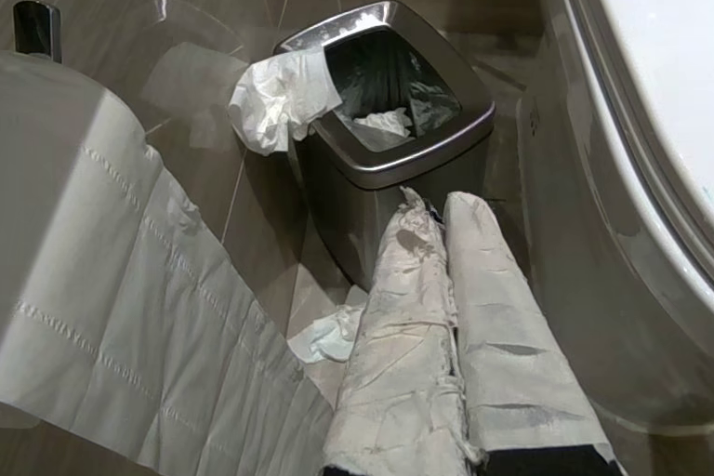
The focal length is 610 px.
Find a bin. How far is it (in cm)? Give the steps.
Location: (395, 64)
Edge pixels: (299, 183), (466, 61)
Apparent span = √((466 - 299)² + (183 - 61)²) = 207 px
True span ≈ 22.3 cm
Distance from the camera = focal length × true span / apparent span = 610 × 22.3 / 207 = 65.7 cm
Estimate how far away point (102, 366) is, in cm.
19.5
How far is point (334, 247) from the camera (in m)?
0.748
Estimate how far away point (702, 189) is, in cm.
35.0
